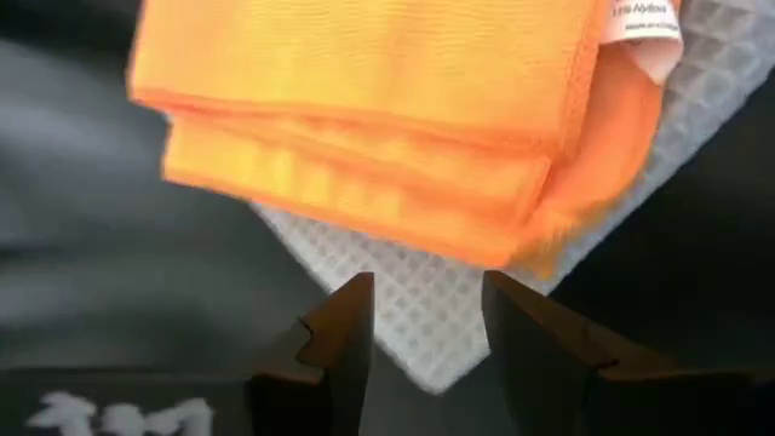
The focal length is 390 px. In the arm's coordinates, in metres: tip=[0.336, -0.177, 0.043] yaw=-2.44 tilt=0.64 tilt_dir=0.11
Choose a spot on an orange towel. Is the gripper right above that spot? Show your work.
Orange towel: at (437, 122)
Going straight down, the gripper lands at: (469, 271)
Gap right in the picture: about -0.003 m
Gap up in the picture: about 0.049 m
Picture right, in the arm's axes = (cos(yaw), sin(yaw)) = (cos(-2.44), sin(-2.44)) = (-0.764, -0.645)
Picture up, in the arm's axes = (-sin(yaw), cos(yaw)) = (0.645, -0.764)
Move = gap right * picture right + gap up * picture up = -0.003 * (-0.764, -0.645) + 0.049 * (0.645, -0.764) = (0.034, -0.036) m
New position = tip + move = (0.336, -0.177) + (0.034, -0.036) = (0.370, -0.213) m
Length of the move = sqrt(0.034^2 + (-0.036)^2) = 0.050 m
Lined up (within 0.02 m)? 0.050 >= 0.02, so no
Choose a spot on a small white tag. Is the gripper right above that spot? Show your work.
Small white tag: at (644, 28)
Going straight down, the gripper lands at: (469, 271)
Gap right in the picture: about 0.051 m
Gap up in the picture: about 0.065 m
Picture right, in the arm's axes = (cos(yaw), sin(yaw)) = (cos(-2.44), sin(-2.44)) = (-0.764, -0.645)
Picture up, in the arm's axes = (-sin(yaw), cos(yaw)) = (0.645, -0.764)
Move = gap right * picture right + gap up * picture up = 0.051 * (-0.764, -0.645) + 0.065 * (0.645, -0.764) = (0.003, -0.083) m
New position = tip + move = (0.336, -0.177) + (0.003, -0.083) = (0.339, -0.260) m
Length of the move = sqrt(0.003^2 + (-0.083)^2) = 0.083 m
Lined up (within 0.02 m)? 0.083 >= 0.02, so no
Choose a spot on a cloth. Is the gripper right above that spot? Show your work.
Cloth: at (429, 326)
Going straight down, the gripper lands at: (469, 271)
Gap right in the picture: about -0.015 m
Gap up in the picture: about -0.023 m
Picture right, in the arm's axes = (cos(yaw), sin(yaw)) = (cos(-2.44), sin(-2.44)) = (-0.764, -0.645)
Picture up, in the arm's axes = (-sin(yaw), cos(yaw)) = (0.645, -0.764)
Move = gap right * picture right + gap up * picture up = -0.015 * (-0.764, -0.645) + (-0.023) * (0.645, -0.764) = (-0.003, 0.027) m
New position = tip + move = (0.336, -0.177) + (-0.003, 0.027) = (0.333, -0.150) m
Length of the move = sqrt((-0.003)^2 + 0.027^2) = 0.027 m
Lined up (within 0.02 m)? 0.027 >= 0.02, so no
